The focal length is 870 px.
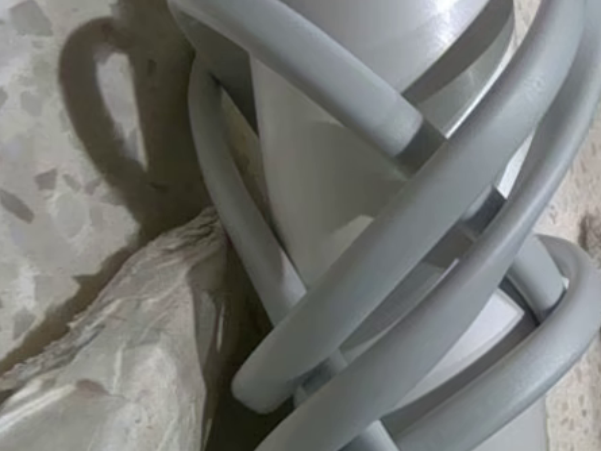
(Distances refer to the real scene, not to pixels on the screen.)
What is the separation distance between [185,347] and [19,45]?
4.6 cm

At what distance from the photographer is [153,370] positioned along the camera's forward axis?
0.092m

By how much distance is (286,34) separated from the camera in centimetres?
8.8

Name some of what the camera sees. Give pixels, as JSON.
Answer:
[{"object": "white cord-wrapped hair dryer", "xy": [395, 220]}]

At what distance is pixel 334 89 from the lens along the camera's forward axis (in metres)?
0.088

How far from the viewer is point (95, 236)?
122 millimetres

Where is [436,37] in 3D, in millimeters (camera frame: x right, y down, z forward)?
(15, -21, 96)

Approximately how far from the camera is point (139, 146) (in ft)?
0.423

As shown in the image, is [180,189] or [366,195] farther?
[180,189]

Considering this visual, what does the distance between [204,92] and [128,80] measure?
0.038 ft

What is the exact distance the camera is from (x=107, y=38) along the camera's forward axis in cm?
12.8

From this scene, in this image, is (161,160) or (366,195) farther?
(161,160)

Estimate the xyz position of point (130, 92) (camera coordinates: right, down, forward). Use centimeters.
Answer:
(-2.2, -1.8, 12.9)

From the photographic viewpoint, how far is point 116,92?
128mm

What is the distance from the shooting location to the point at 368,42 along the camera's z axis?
0.316 ft
